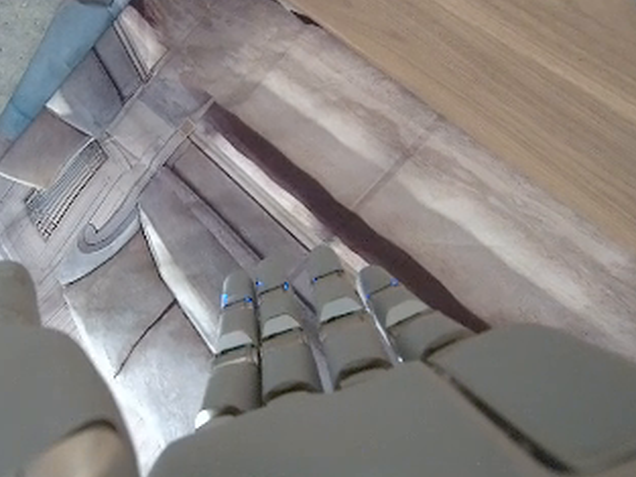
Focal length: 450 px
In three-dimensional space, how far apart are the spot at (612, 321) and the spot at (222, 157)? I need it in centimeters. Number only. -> 47.8
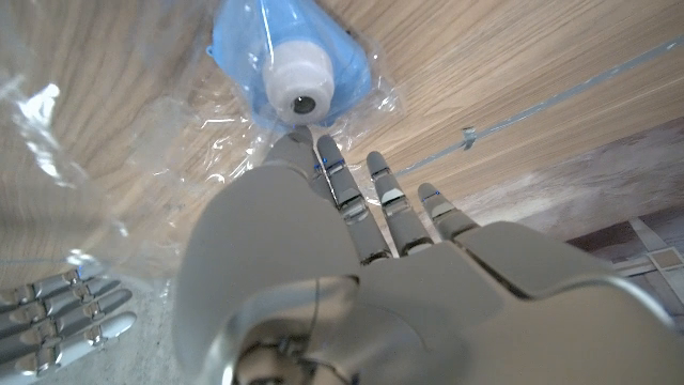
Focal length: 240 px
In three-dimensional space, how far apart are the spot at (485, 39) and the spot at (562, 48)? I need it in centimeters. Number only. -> 7.8
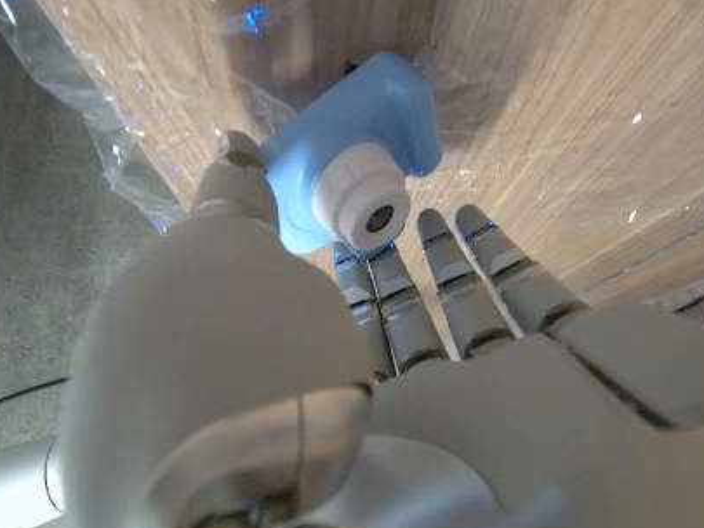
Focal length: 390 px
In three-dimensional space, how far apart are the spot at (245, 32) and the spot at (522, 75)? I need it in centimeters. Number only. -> 11.9
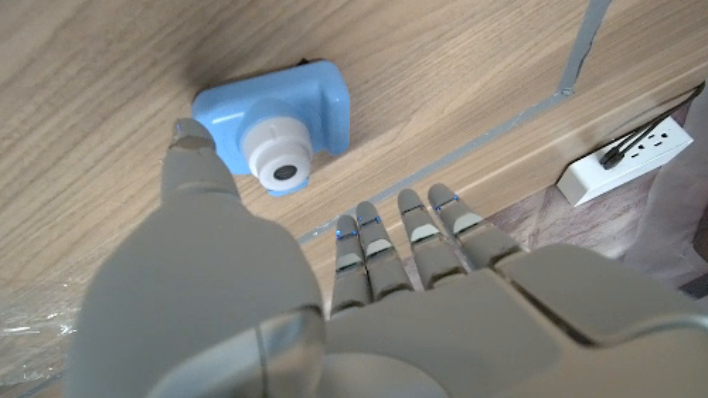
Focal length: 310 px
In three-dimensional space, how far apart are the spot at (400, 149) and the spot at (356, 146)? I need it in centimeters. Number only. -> 4.7
